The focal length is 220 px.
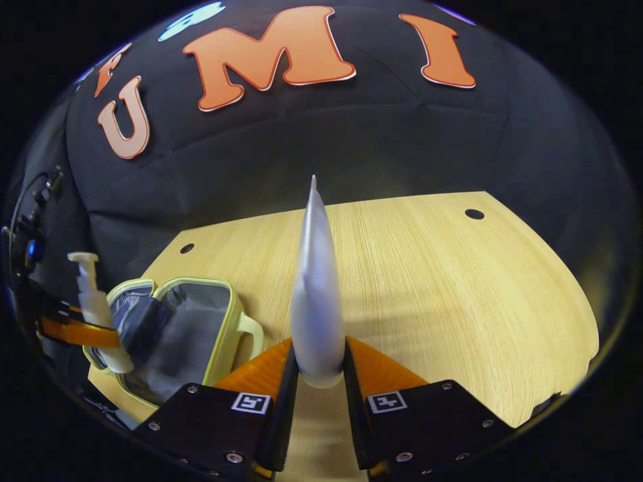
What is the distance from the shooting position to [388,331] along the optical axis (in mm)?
282

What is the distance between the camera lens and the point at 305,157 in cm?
50.0

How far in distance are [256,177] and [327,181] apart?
19.0 cm

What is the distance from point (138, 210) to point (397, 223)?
2.792ft

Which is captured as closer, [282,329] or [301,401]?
[301,401]

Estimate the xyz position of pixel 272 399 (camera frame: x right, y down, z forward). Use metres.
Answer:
(-0.019, 0.073, 0.064)

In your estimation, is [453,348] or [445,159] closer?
[453,348]

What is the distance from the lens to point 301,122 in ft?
1.398

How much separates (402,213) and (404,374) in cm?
50.1

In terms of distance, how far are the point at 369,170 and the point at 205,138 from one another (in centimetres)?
43.2

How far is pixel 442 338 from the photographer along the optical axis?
24.7 centimetres

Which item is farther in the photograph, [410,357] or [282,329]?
[282,329]

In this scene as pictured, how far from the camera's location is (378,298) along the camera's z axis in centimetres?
33.8

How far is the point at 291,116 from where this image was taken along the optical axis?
41.2 centimetres

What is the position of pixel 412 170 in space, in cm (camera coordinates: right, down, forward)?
(24.7, -21.7, 52.1)

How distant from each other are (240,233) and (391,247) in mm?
422

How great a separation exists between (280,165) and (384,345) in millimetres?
498

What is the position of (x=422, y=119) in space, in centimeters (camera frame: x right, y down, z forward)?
(24.7, -33.5, 40.4)

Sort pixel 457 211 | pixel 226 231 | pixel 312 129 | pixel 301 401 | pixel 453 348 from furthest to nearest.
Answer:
1. pixel 226 231
2. pixel 457 211
3. pixel 312 129
4. pixel 453 348
5. pixel 301 401

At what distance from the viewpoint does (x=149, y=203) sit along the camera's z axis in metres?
0.554

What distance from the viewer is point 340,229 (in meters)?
0.522

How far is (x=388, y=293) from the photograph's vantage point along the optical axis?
13.46 inches

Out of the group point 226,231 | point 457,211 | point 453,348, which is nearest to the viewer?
point 453,348
